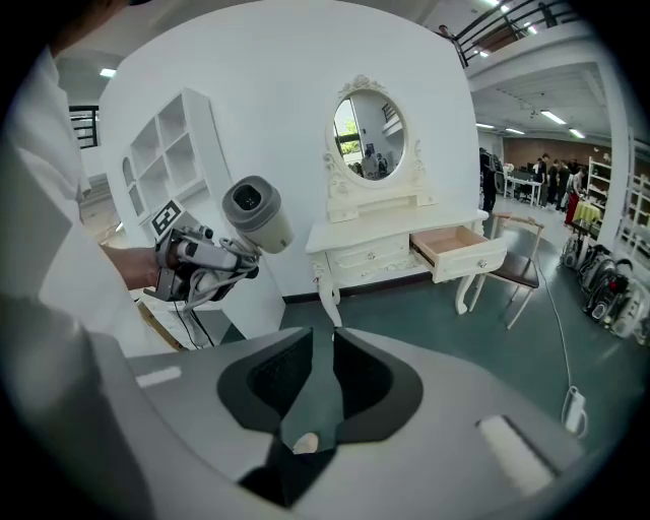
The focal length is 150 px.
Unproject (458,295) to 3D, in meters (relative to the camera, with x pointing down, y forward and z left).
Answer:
(0.276, 0.891, -0.978)

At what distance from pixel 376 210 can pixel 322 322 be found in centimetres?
97.3

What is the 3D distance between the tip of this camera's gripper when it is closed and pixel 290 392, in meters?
0.046

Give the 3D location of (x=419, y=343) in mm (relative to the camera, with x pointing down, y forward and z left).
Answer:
(602, 883, -666)

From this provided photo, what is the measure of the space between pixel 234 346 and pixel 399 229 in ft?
2.473

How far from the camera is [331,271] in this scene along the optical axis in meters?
0.772

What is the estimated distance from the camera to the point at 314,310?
1370 millimetres

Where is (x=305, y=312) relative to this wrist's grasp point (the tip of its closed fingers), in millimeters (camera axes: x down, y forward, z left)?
(461, 1272, 170)

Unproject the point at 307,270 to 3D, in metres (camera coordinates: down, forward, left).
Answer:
(0.115, 1.304, 0.145)

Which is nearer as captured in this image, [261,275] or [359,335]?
[359,335]

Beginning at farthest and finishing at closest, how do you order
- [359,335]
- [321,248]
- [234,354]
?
[321,248] → [359,335] → [234,354]

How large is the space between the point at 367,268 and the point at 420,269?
91.3 centimetres

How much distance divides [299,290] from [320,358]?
626 millimetres

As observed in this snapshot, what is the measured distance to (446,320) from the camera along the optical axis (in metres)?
0.938

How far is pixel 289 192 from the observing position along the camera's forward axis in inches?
39.94

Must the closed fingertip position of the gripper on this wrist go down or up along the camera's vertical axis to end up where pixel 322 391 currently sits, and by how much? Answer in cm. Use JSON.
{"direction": "down", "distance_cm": 80.1}

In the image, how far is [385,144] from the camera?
841mm

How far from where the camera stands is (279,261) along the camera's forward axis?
4.190ft

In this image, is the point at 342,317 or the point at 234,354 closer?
the point at 234,354

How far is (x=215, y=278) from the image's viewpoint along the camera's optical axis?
0.196m

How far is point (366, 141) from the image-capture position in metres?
0.839

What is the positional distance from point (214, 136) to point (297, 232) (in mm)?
957

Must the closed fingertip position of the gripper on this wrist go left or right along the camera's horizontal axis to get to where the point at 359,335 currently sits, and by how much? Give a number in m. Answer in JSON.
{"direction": "right", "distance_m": 0.029}

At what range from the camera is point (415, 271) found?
1.326 metres

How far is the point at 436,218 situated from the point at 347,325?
0.985m

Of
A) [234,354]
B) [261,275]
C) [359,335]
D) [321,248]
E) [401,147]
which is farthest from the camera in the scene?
[261,275]

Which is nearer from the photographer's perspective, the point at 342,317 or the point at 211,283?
the point at 211,283
